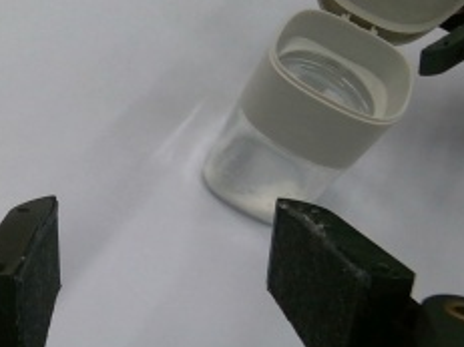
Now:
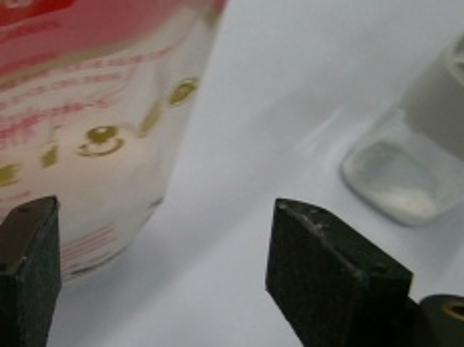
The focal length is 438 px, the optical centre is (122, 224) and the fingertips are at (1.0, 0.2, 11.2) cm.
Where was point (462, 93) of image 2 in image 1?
[291, 91]
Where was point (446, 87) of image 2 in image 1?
[277, 86]
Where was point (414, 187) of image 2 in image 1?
[282, 179]
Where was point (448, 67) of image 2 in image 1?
[274, 64]
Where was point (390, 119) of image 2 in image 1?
[236, 119]
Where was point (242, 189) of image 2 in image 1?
[105, 203]
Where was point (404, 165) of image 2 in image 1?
[269, 159]
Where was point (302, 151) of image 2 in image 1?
[161, 158]
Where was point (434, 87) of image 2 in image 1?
[266, 87]
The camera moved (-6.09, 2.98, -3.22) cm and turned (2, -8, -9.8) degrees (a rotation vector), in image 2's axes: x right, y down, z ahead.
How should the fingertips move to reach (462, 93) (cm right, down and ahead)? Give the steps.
Match in image 1: (291, 91)
Lens distortion: small
Corrected for the turn = (291, 91) rotated by (-2, 8, 9.8) degrees = (384, 137)
Shift in x = 384 − 462 = -78 px
Pixels from centre = 384 − 122 = 262 px
Depth = (focal length × move right − pixels from centre × move ahead) ÷ shift = (438 × (-6.09) − 262 × (-3.22)) ÷ (-78) = (-2667.42 − (-843.64)) ÷ (-78) = -1823.78 ÷ (-78) = 23.4 cm
Right of the camera ≈ 18.4 cm
Down from the camera ≈ -7.2 cm
Offset = (right, down, depth) − fingertips = (18.4, -7.2, 23.4) − (1.0, 0.2, 11.2) = (17.4, -7.4, 12.2) cm
Between the fingers? no
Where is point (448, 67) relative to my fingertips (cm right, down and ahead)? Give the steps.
Match in image 1: (274, 64)
Lens distortion: small
Corrected for the turn = (274, 64) rotated by (-2, 8, 9.8) degrees = (370, 106)
Shift in x = 370 − 448 = -78 px
Pixels from centre = 370 − 122 = 248 px
Depth = (focal length × move right − pixels from centre × move ahead) ÷ shift = (438 × (-6.09) − 248 × (-3.22)) ÷ (-78) = (-2667.42 − (-798.56)) ÷ (-78) = -1868.86 ÷ (-78) = 24.0 cm
Right of the camera ≈ 18.1 cm
Down from the camera ≈ -8.8 cm
Offset = (right, down, depth) − fingertips = (18.1, -8.8, 24.0) − (1.0, 0.2, 11.2) = (17.1, -9.0, 12.8) cm
Between the fingers? no
